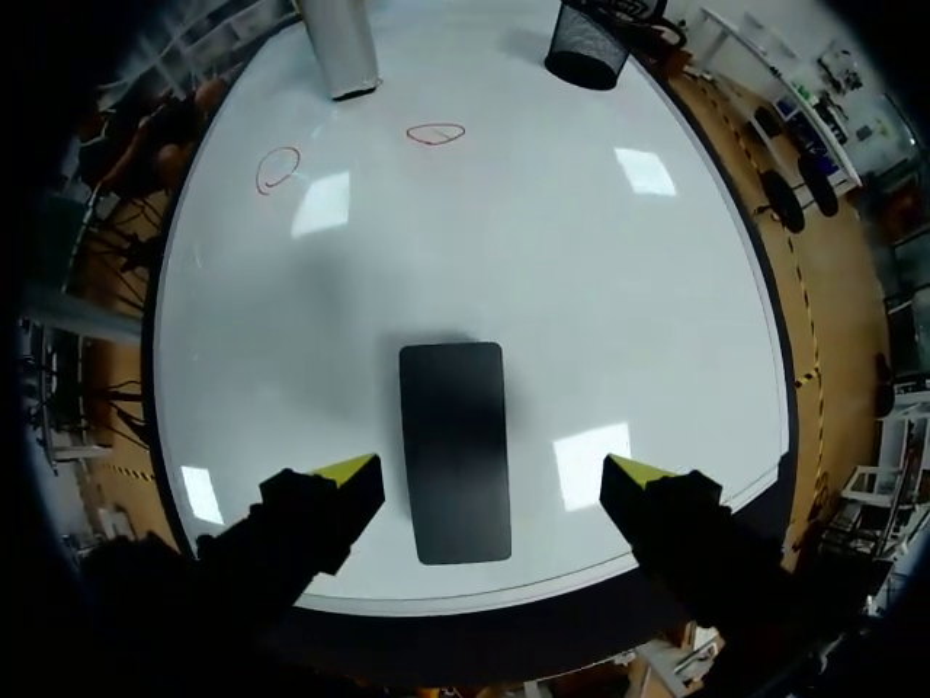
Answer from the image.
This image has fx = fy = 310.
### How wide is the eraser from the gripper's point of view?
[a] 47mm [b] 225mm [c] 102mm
a

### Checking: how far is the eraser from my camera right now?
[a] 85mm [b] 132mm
b

